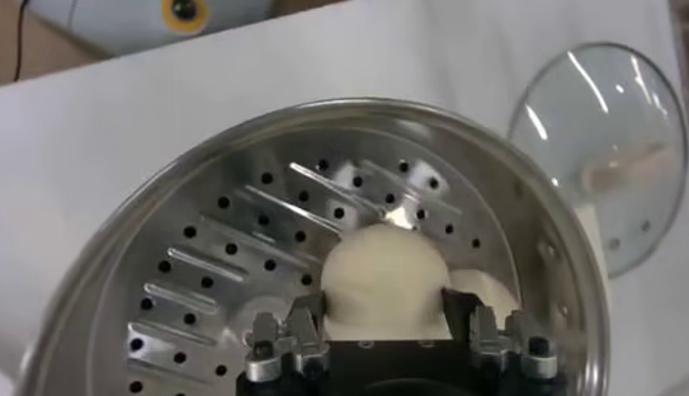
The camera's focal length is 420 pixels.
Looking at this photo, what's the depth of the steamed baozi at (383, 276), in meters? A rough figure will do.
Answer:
The depth is 0.22 meters.
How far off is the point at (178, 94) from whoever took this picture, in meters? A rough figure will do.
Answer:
0.37 meters or so.
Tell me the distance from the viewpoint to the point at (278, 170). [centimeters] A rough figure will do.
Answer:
Its depth is about 25 centimeters.
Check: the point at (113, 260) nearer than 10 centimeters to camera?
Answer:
no
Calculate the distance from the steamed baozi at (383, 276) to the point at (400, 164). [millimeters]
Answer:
Straight line: 84 millimeters.
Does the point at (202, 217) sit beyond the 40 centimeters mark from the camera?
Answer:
no
